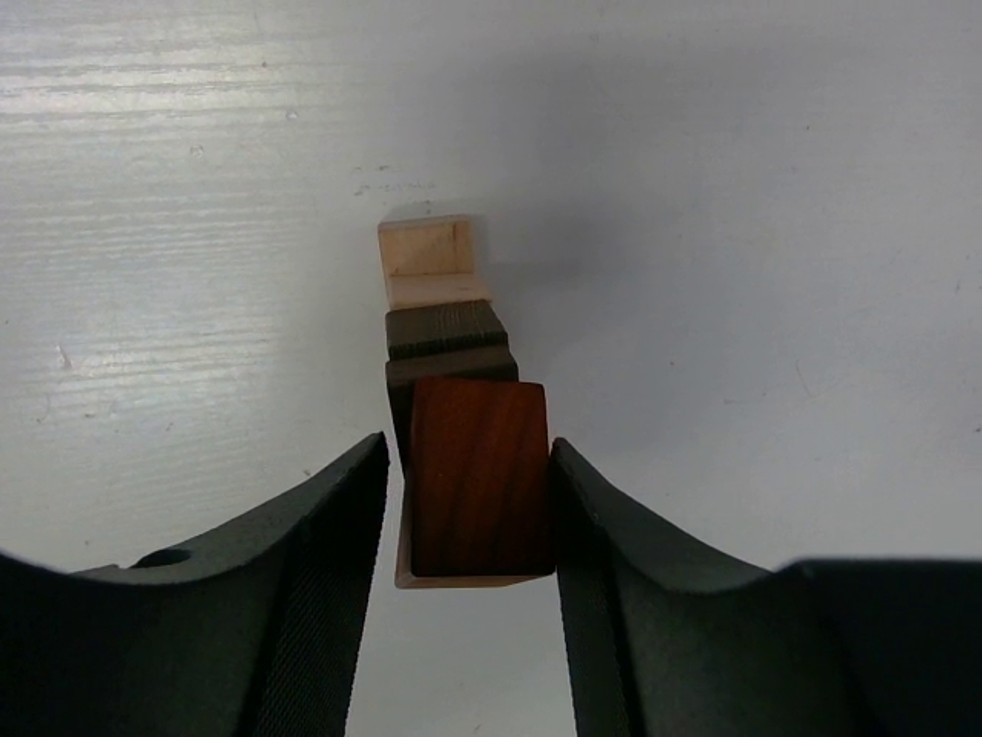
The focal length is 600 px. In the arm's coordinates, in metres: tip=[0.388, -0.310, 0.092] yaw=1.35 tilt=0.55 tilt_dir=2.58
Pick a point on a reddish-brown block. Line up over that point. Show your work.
Reddish-brown block: pixel (479, 499)
Spot straight below the gripper: (464, 443)
Offset right in the image ≈ -0.001 m
Offset up in the image ≈ 0.002 m
Image right, in the arm's axes = (cos(yaw), sin(yaw)) = (cos(1.35), sin(1.35)) = (0.219, 0.976)
Image up, in the arm's axes = (-sin(yaw), cos(yaw)) = (-0.976, 0.219)
Move = offset right × image right + offset up × image up = -0.001 × (0.219, 0.976) + 0.002 × (-0.976, 0.219) = (-0.002, -0.001) m
Target = tip + move = (0.388, -0.310) + (-0.002, -0.001) = (0.386, -0.311) m
Length of the move = √((-0.002)² + (-0.001)²) = 0.002 m
Lined up to begin with (within 0.02 m)? 0.002 < 0.02, so yes
